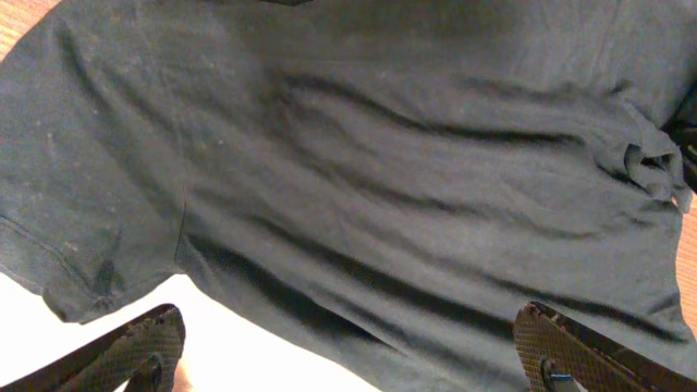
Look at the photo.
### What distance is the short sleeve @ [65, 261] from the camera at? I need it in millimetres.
214 mm

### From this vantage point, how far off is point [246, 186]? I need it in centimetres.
22.4 cm

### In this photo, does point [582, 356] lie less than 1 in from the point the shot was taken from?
no

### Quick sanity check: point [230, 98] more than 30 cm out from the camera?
no

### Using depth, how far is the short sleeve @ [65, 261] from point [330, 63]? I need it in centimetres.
20.3 cm

